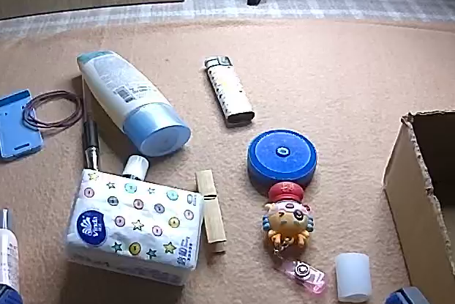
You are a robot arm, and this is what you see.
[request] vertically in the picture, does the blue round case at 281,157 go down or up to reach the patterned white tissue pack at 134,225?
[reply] down
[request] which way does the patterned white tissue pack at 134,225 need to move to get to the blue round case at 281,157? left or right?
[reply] right
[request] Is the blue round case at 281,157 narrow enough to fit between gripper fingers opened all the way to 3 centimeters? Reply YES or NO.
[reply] NO
